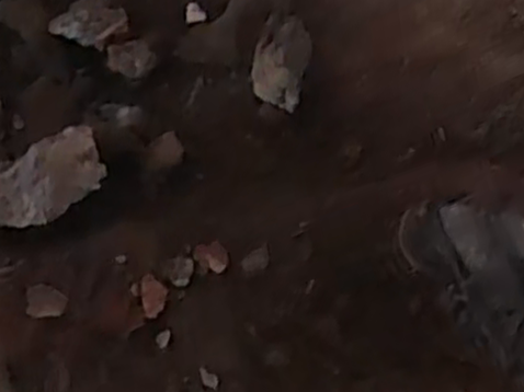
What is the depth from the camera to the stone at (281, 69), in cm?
49.4
